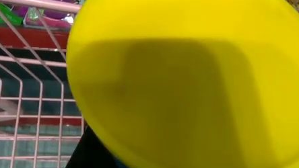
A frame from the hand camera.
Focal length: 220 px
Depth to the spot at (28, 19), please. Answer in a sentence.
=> The photo places the spot at (28, 19) at a depth of 367 millimetres.
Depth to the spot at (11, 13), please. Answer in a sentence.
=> The photo places the spot at (11, 13) at a depth of 362 millimetres.
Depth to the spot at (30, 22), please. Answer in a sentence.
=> The photo places the spot at (30, 22) at a depth of 367 millimetres.
